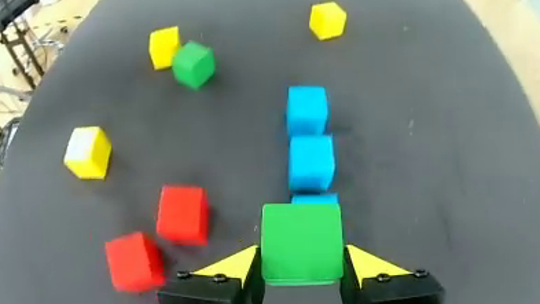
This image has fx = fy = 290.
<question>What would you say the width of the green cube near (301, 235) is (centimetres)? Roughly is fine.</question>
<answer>3 centimetres</answer>
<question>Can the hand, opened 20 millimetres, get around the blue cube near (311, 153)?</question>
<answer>no</answer>
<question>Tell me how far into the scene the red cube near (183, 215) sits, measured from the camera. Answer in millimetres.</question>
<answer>172 millimetres</answer>
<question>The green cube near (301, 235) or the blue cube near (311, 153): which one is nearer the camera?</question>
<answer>the green cube</answer>
